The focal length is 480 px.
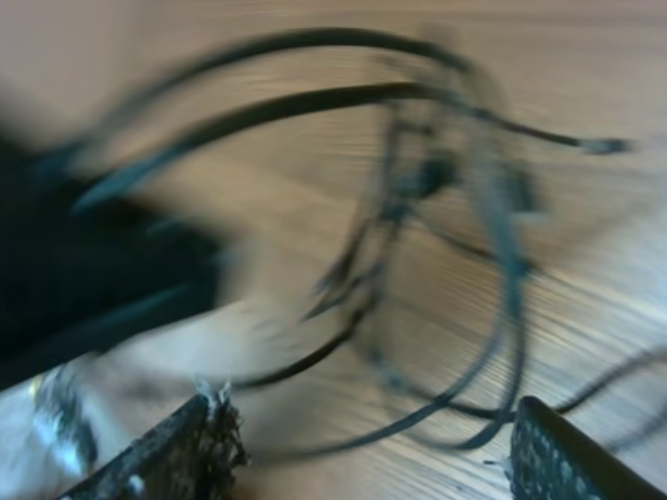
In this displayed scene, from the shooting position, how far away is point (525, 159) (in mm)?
402

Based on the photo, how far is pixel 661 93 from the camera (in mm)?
339

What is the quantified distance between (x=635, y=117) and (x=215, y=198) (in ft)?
1.70

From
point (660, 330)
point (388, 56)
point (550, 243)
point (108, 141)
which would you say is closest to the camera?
point (660, 330)

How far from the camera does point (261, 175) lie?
0.63 m

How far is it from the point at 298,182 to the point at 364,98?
12.7 cm

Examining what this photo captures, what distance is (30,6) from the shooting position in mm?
750

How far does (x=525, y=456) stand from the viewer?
86mm

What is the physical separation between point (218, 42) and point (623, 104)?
1.934 ft

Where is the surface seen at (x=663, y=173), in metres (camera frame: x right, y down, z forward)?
(0.244, -0.056, 0.331)

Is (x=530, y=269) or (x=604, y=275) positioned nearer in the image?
(x=604, y=275)

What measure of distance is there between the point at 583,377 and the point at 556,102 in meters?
0.23

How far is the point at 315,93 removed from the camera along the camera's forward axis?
0.58m

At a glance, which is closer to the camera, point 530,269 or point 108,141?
point 530,269

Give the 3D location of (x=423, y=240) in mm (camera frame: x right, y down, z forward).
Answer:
(88, -9, 457)

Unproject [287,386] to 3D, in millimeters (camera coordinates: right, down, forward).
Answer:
(-49, 152, 544)

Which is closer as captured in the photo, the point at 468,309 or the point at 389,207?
the point at 468,309

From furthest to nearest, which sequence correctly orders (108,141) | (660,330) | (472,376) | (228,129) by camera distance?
(108,141) → (228,129) → (472,376) → (660,330)

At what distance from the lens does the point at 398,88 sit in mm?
503

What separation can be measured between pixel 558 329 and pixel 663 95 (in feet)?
0.64

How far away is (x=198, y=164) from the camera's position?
0.72m

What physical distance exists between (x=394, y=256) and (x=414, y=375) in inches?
4.55

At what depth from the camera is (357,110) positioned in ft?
1.76
